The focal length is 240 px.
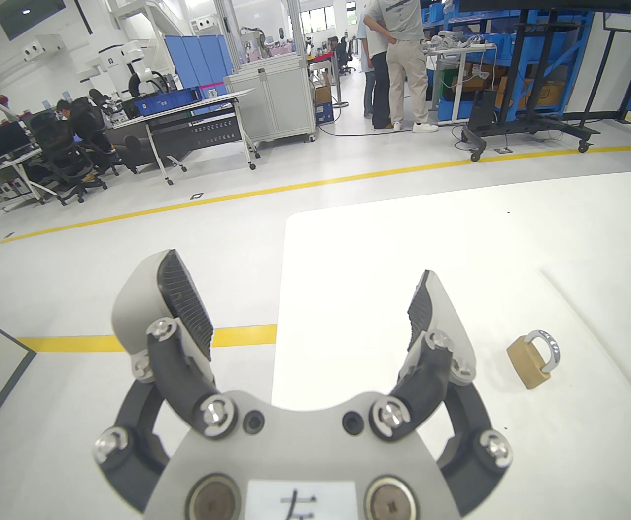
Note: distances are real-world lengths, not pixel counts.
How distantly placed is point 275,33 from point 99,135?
301.6 centimetres

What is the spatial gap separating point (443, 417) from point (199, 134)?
10.337 feet

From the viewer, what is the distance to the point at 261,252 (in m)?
1.608

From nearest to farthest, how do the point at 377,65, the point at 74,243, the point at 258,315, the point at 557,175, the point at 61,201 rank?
the point at 258,315
the point at 557,175
the point at 74,243
the point at 377,65
the point at 61,201

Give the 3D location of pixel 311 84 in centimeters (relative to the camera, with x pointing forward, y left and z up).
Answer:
(295.1, -6.3, 226.7)

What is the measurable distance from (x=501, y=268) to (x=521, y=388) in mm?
172

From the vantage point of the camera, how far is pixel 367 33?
2516 mm

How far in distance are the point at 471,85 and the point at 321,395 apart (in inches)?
142.67

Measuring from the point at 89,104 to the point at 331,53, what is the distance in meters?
3.941

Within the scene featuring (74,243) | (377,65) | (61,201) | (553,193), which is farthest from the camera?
(61,201)

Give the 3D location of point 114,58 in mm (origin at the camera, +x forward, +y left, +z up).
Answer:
(2685, 2427, 2553)

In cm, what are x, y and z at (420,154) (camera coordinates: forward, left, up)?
(223.5, -110.5, 102.3)

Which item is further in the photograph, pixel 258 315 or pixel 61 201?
pixel 61 201

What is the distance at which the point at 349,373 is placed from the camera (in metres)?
0.272

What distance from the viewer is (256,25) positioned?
249.6 centimetres

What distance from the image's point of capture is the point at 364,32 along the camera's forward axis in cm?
262.4

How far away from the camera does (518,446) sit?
0.198 metres

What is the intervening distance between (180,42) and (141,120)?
473.9 centimetres

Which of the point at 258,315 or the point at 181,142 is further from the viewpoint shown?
the point at 181,142

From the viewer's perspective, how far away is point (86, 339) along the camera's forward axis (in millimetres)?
1312

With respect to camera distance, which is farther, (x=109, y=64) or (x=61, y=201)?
(x=61, y=201)

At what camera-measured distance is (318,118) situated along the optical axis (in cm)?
355.3

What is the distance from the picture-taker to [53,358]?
1.218 metres
